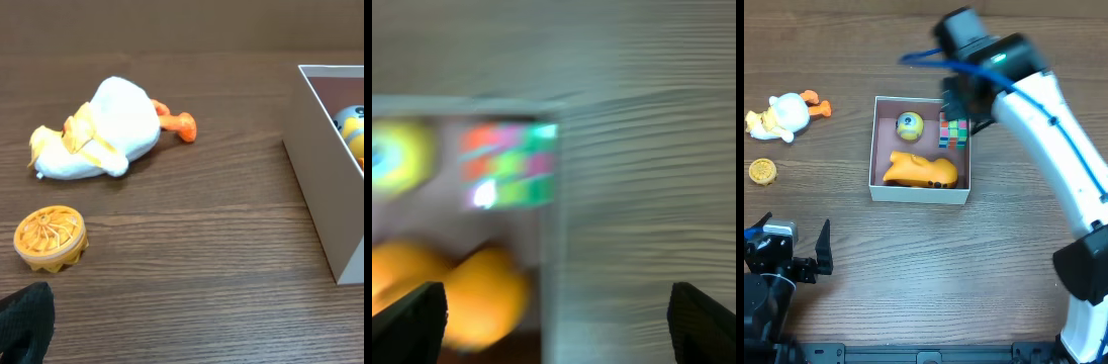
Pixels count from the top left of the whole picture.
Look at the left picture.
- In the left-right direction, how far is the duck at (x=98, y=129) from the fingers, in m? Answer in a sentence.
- Lining my fingers up with the duck at (x=98, y=129) takes a sideways move of 0.11 m to the left.
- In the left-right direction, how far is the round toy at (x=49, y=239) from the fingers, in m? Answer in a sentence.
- Lining my fingers up with the round toy at (x=49, y=239) takes a sideways move of 0.13 m to the left.
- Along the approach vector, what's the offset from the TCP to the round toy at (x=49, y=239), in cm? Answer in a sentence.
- To be level with the round toy at (x=49, y=239), the gripper must still advance 13 cm.
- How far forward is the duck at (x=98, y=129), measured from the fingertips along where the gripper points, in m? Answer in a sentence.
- Moving straight along its axis, the tool tip reaches the level of the duck at (x=98, y=129) after 0.22 m.
